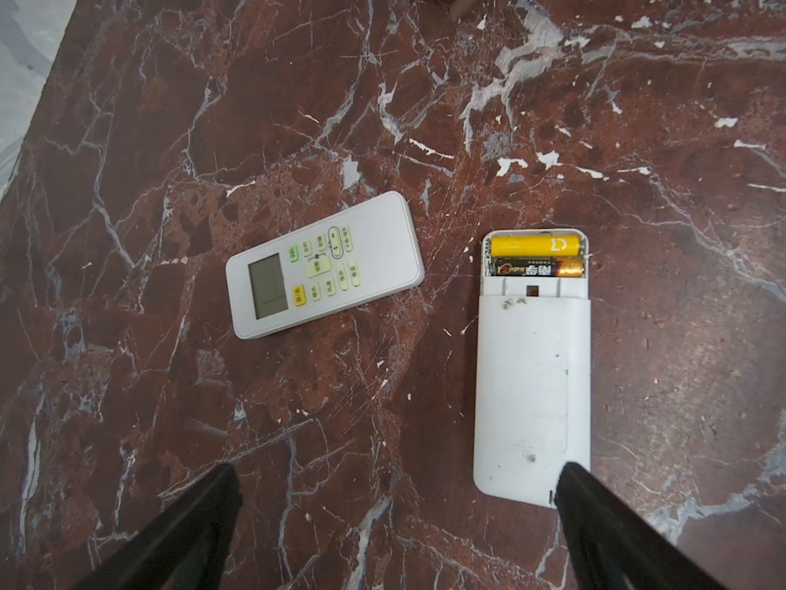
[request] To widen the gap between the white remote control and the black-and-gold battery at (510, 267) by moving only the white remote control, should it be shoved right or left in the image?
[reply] Left.
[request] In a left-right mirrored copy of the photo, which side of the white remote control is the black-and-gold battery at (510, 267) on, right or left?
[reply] Left.
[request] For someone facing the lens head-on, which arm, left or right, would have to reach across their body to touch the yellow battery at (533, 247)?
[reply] Right.
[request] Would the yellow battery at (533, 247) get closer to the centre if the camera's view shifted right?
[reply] Yes.
